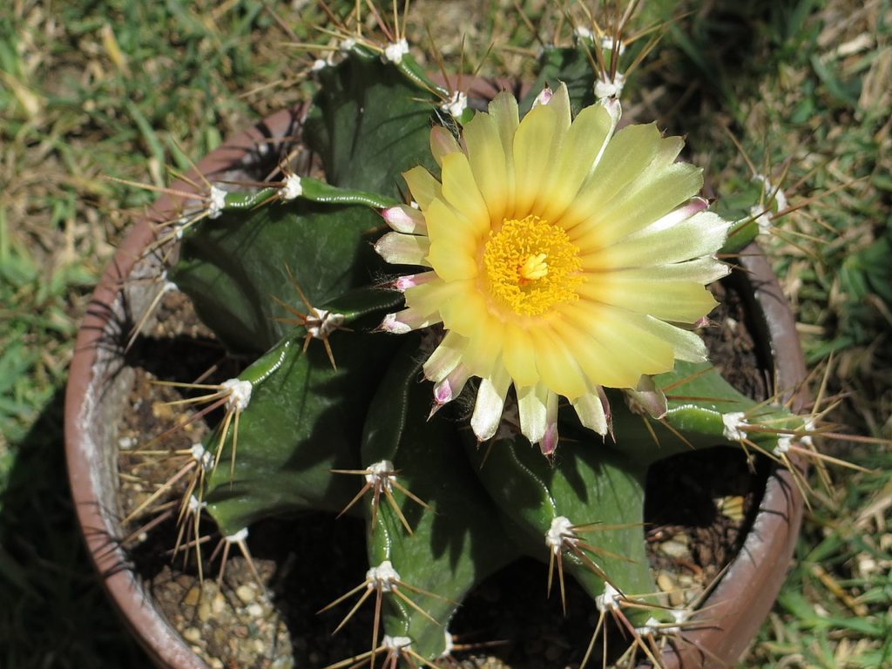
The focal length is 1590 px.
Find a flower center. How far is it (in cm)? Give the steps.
Position in the image: (531, 266)
Endpoints: (489, 232), (575, 299)
Size in the image = sqrt((575 - 489)^2 + (299 - 232)^2) = 109 px
Actual size ≈ 2.5 cm
Depth = focal length * actual size / size in the image = 1590 * 2.5 / 109 = 36.5 cm
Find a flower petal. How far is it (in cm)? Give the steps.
Position in the image: (651, 297)
Endpoints: (581, 287), (712, 306)
Size in the image = sqrt((712 - 581)^2 + (306 - 287)^2) = 132 px
Actual size ≈ 3.0 cm
Depth = focal length * actual size / size in the image = 1590 * 3.0 / 132 = 36.1 cm
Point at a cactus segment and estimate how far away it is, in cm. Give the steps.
Position in the image: (435, 528)
Endpoints: (405, 348), (445, 648)
Size in the image = sqrt((445 - 405)^2 + (648 - 348)^2) = 303 px
Actual size ≈ 7.7 cm
Depth = focal length * actual size / size in the image = 1590 * 7.7 / 303 = 40.4 cm
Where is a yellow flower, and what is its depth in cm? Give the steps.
Position in the image: (555, 260)
Endpoints: (440, 404), (657, 131)
Size in the image = sqrt((657 - 440)^2 + (404 - 131)^2) = 349 px
Actual size ≈ 7.8 cm
Depth = focal length * actual size / size in the image = 1590 * 7.8 / 349 = 35.5 cm
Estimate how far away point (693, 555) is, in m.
0.478
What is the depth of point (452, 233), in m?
0.346
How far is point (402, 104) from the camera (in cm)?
41.5
